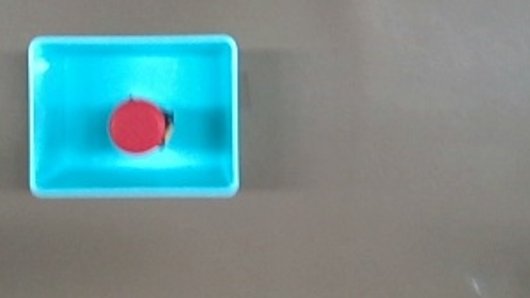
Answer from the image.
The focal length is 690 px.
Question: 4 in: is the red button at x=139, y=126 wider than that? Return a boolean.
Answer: False

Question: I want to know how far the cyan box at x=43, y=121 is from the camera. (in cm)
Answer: Measured from the camera, the cyan box at x=43, y=121 is 49.6 cm away.

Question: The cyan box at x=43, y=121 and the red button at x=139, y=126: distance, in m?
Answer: The vector from the cyan box at x=43, y=121 to the red button at x=139, y=126 has a length of 0.079 m.

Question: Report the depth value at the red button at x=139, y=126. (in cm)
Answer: Measured from the camera, the red button at x=139, y=126 is 46.5 cm away.

